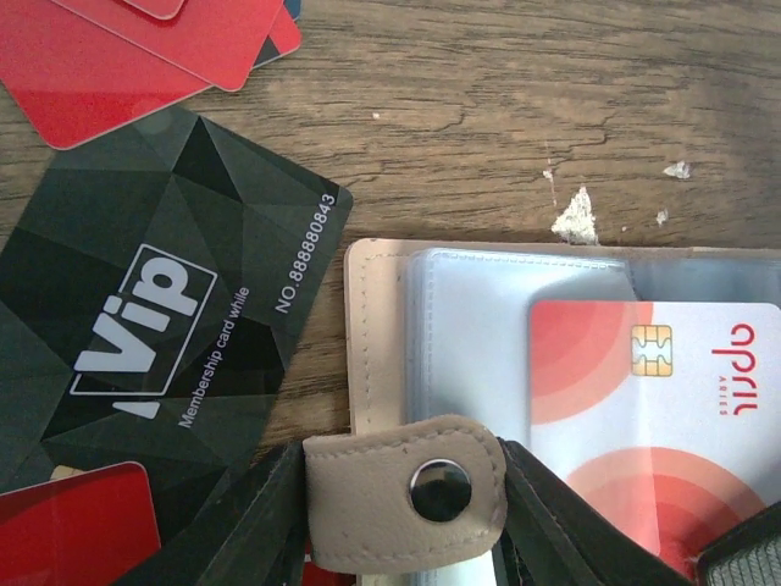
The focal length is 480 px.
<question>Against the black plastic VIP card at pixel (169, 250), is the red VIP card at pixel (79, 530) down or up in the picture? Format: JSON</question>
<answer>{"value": "down"}</answer>
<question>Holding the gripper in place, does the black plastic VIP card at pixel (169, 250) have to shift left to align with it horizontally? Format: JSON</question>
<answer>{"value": false}</answer>
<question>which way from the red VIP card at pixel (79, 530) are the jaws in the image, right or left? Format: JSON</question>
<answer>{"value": "right"}</answer>
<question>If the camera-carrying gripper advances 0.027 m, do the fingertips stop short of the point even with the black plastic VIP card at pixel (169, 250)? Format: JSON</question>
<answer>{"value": false}</answer>
